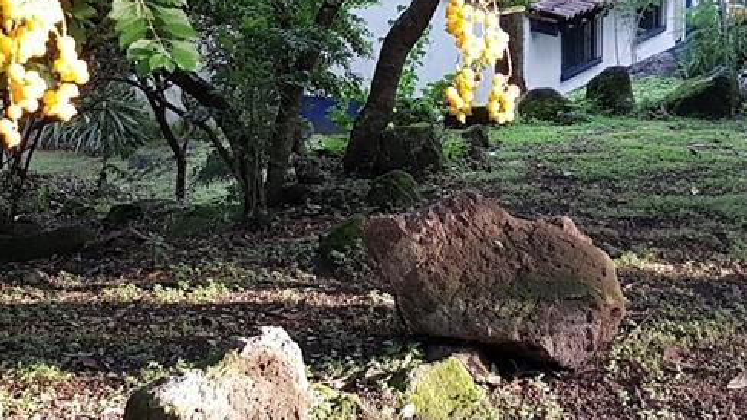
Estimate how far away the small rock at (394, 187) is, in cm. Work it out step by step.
Edge pixels: (368, 193), (420, 193)
Physical size ≈ 31.4 cm
Size in pixels = 420 − 368 = 52 px
Focal length ≈ 990 px
Depth = focal length × physical size ÷ size in pixels = 990 × 31.4 ÷ 52 = 597.8 cm
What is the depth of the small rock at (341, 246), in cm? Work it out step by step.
Edge pixels: (341, 221), (341, 278)
Physical size ≈ 25.8 cm
Size in pixels = 278 − 221 = 57 px
Depth = focal length × physical size ÷ size in pixels = 990 × 25.8 ÷ 57 = 448.1 cm
